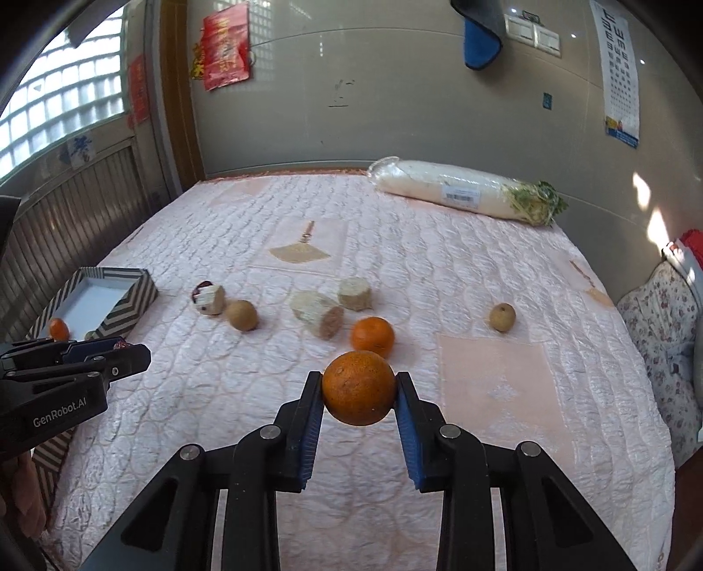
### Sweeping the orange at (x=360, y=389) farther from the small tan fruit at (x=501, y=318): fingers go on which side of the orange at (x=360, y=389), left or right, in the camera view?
right

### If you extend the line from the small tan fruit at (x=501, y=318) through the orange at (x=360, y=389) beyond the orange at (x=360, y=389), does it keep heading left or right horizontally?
left

